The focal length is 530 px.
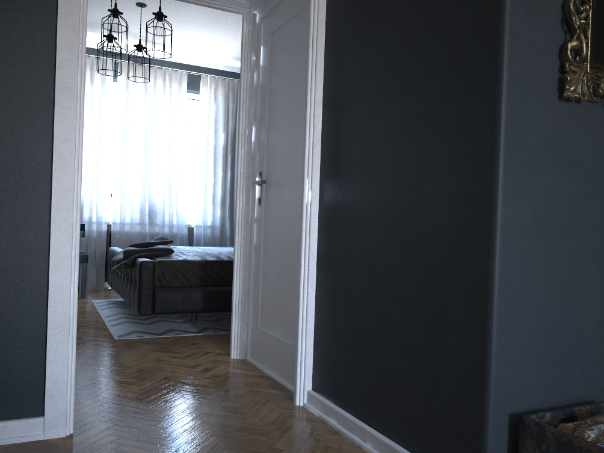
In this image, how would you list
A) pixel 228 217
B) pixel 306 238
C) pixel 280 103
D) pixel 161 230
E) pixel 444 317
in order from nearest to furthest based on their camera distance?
pixel 444 317 < pixel 306 238 < pixel 280 103 < pixel 161 230 < pixel 228 217

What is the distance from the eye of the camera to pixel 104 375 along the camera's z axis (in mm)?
2891

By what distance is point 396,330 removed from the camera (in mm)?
1933

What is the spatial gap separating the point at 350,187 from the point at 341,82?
0.48 meters

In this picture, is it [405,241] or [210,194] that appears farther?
[210,194]

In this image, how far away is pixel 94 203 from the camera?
6393 millimetres

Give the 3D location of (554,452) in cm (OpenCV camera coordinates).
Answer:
(67, 60, 141)

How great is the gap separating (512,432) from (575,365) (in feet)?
1.04

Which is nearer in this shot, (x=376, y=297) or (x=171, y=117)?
(x=376, y=297)

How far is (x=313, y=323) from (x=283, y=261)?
52 centimetres

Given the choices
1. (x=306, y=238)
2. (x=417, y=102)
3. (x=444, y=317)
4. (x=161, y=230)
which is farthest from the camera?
(x=161, y=230)

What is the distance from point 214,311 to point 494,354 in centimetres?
290

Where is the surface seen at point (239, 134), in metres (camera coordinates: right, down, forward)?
(-0.40, -0.58, 3.37)

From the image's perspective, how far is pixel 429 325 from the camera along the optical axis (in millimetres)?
1767

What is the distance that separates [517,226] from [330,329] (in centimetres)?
106

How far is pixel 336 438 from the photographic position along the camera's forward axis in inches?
83.6

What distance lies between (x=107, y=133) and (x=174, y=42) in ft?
4.43

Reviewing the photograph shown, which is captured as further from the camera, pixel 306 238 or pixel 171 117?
pixel 171 117

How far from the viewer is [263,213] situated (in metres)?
3.21

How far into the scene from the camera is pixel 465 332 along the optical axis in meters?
1.62

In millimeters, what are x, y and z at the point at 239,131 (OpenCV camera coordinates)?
(-396, -599, 3371)

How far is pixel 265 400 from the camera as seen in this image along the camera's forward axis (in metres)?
2.57

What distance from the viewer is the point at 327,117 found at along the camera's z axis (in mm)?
2464
